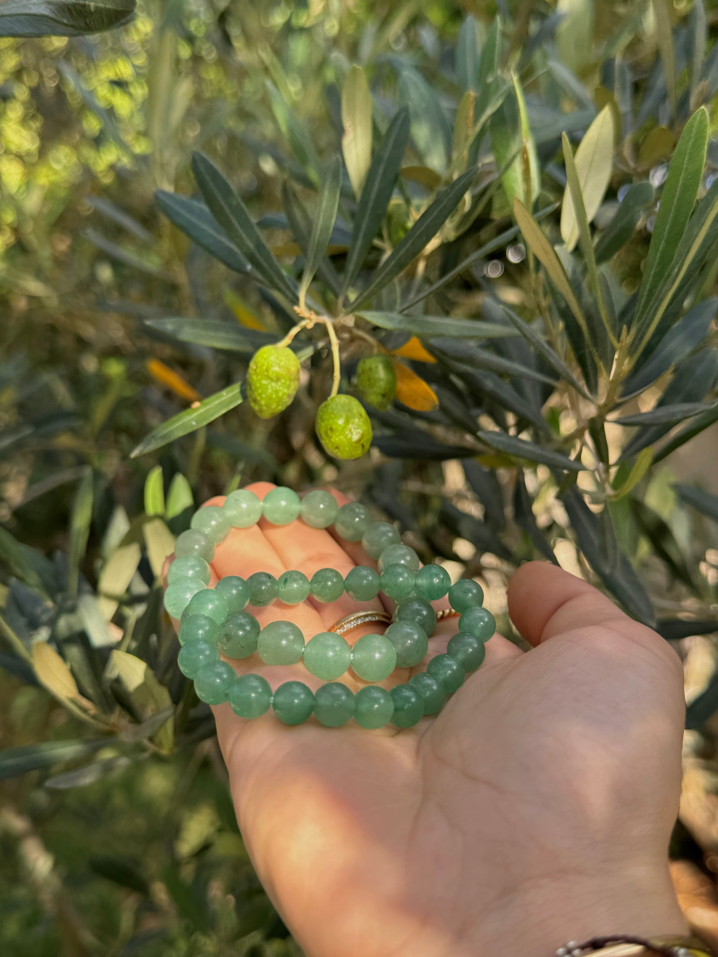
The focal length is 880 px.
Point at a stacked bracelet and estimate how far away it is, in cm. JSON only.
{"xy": [326, 648], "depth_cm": 21.1}
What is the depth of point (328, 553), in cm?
25.7
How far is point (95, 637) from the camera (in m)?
0.219
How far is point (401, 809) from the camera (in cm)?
17.8
